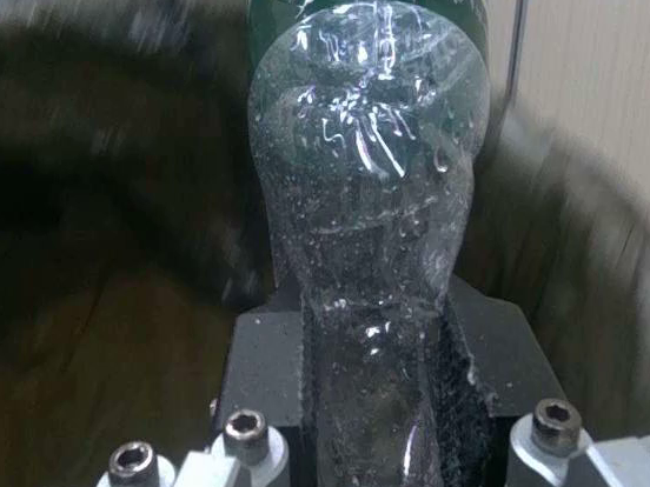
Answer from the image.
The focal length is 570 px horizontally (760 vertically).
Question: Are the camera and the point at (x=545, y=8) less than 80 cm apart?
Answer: No.

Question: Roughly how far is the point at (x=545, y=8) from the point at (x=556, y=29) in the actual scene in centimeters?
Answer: About 3 cm.

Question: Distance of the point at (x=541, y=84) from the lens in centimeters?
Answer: About 103 cm.

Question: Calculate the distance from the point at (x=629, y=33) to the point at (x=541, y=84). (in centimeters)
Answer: About 16 cm.

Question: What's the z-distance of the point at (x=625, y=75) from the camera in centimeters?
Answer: About 91 cm.

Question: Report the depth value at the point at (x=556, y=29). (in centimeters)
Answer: About 100 cm.

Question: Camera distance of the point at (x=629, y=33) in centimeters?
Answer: About 90 cm.

